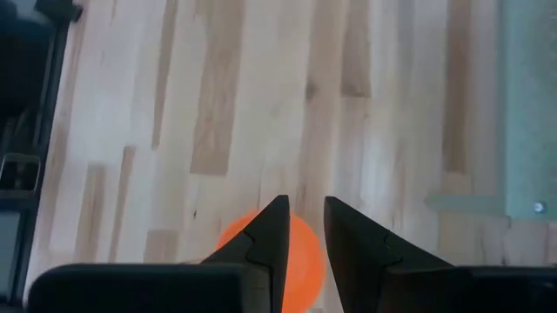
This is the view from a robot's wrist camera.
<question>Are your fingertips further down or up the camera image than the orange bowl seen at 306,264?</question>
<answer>up</answer>
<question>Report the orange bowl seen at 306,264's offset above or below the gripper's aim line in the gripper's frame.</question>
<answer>17.7 cm down</answer>
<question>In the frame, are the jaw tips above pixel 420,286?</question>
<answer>yes</answer>
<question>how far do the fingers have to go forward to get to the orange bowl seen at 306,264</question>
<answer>17.3 cm</answer>
